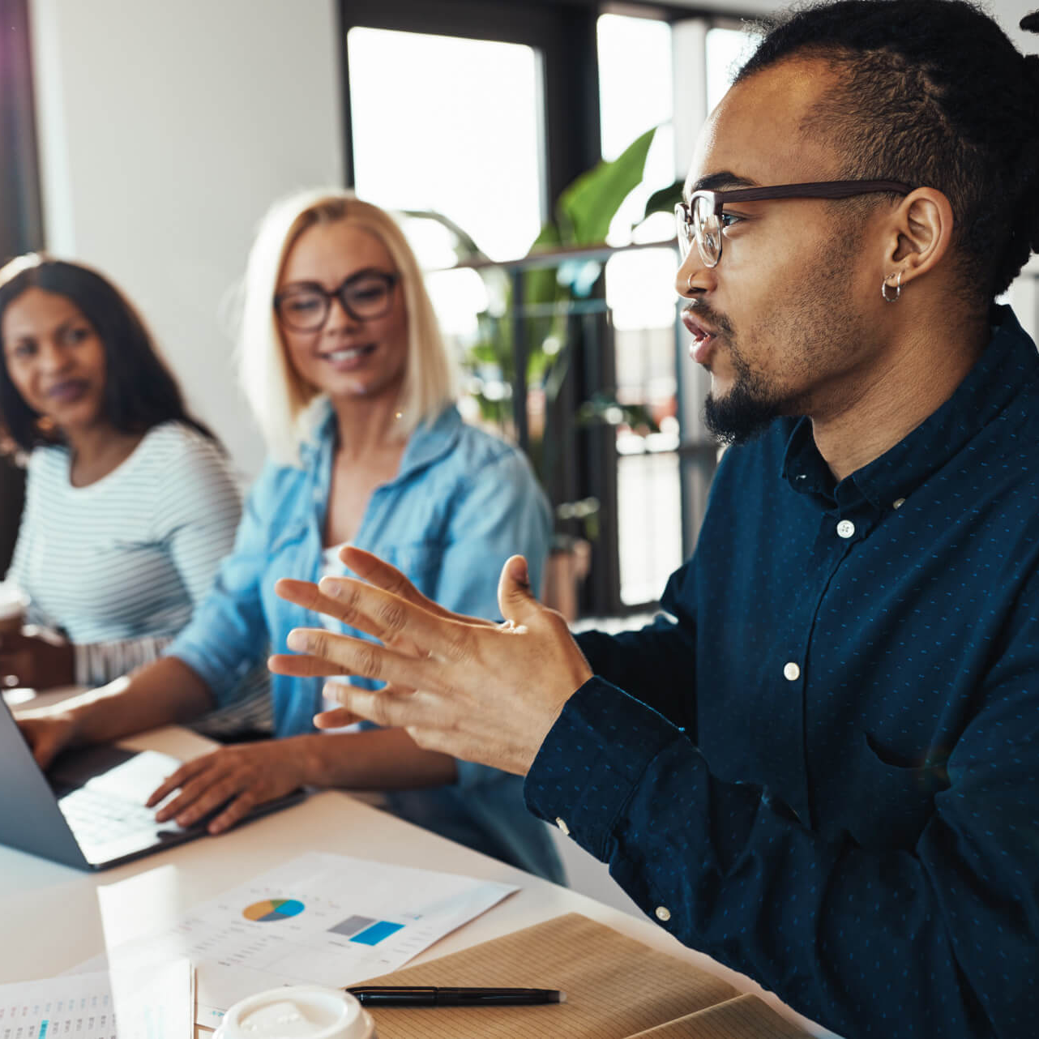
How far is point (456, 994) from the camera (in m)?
0.818
